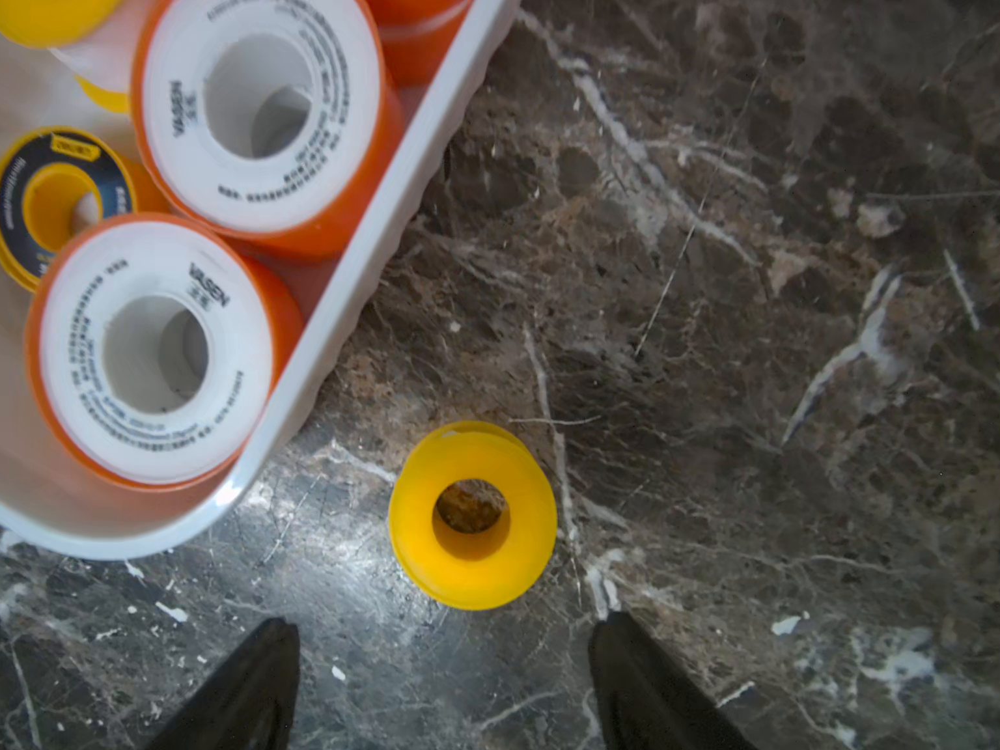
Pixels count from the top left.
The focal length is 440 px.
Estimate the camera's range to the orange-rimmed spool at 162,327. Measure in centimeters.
12.9cm
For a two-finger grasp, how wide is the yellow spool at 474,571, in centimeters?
5.8cm
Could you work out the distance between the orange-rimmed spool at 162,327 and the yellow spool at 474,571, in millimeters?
122mm
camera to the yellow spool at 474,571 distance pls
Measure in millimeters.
151mm
